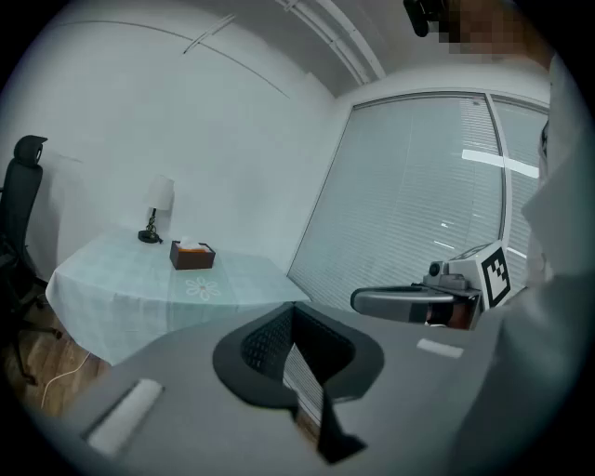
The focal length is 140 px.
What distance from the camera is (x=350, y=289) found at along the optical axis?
2.385ft

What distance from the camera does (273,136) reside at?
0.970 m

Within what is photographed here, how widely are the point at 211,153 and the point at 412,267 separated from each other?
1.316 meters

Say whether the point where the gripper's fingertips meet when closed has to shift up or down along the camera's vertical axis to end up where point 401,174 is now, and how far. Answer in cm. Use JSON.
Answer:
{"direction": "up", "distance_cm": 40.9}

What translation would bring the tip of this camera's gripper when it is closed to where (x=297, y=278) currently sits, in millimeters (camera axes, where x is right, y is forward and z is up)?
(2, 912, -255)

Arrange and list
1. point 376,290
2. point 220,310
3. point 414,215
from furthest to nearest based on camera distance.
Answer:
point 414,215 > point 220,310 > point 376,290

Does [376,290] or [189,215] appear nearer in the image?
[376,290]

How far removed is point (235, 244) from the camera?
1067 millimetres

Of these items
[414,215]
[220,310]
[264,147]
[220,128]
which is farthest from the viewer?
[264,147]

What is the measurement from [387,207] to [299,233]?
25.34 inches

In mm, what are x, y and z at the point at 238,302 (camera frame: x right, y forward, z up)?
(-251, 549, -283)

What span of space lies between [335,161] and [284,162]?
41.7cm

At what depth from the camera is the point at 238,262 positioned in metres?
0.935

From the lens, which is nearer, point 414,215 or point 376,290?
point 376,290

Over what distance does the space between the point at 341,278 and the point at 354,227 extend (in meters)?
0.313

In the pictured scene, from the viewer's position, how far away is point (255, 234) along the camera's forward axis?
1.150 m

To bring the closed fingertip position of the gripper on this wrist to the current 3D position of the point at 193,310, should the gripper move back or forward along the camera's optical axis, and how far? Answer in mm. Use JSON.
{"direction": "forward", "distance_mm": 310}

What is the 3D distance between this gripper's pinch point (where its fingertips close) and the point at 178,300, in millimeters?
537

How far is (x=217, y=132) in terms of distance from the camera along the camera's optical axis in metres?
0.730

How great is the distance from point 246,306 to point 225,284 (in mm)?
161

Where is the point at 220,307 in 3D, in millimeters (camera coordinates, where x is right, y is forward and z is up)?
(-304, 489, -282)

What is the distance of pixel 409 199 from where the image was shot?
0.597 m

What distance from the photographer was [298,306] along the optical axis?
96 mm

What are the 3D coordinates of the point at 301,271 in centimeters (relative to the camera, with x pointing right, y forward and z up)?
(3.7, 101.3, -25.6)

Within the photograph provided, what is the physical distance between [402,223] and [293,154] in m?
1.004

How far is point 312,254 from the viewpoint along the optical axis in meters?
0.980
